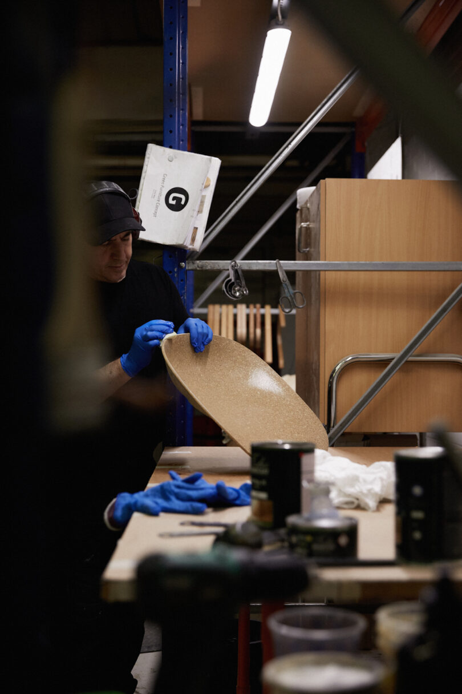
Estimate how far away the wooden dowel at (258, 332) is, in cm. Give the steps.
Edge pixels: (258, 304), (258, 355)
True span parallel to the image plane ≈ 38.9 cm
Apparent span = 355 − 304 = 51 px
Focal length ≈ 590 px
Distance from the camera = focal length × true span ÷ apparent span = 590 × 38.9 ÷ 51 = 450.0 cm
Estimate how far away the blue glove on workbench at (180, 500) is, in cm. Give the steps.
Edge pixels: (108, 510), (250, 484)
True span parallel to the image plane ≈ 29.8 cm
Apparent span = √((250 − 108)² + (510 − 484)²) = 144 px
Distance from the camera = focal length × true span ÷ apparent span = 590 × 29.8 ÷ 144 = 122.1 cm
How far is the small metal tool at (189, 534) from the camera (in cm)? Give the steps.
Edge pixels: (157, 535), (221, 531)
True span parallel to the image plane ≈ 11.0 cm
Apparent span = √((221 − 157)² + (535 − 531)²) = 64 px
Distance from the camera = focal length × true span ÷ apparent span = 590 × 11.0 ÷ 64 = 101.4 cm
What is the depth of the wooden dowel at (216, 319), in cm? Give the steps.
Edge pixels: (216, 304), (215, 335)
True span parallel to the image plane ≈ 22.5 cm
Apparent span = √((216 − 215)² + (335 − 304)²) = 31 px
Distance from the camera = focal length × true span ÷ apparent span = 590 × 22.5 ÷ 31 = 428.2 cm
